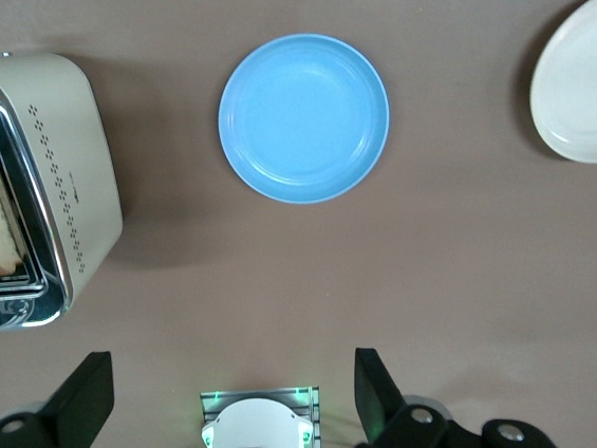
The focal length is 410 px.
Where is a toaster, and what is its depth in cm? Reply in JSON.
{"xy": [20, 114], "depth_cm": 33.3}
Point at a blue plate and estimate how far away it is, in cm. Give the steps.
Location: (304, 118)
Endpoints: (219, 118), (388, 118)
Size in pixels = 388 - 219 = 169 px
Physical size ≈ 19.8 cm
Distance from the camera = focal length · physical size / size in pixels = 410 · 19.8 / 169 = 48.0 cm
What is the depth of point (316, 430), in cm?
70.1
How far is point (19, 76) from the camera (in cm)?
35.2
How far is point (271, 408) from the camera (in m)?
0.661
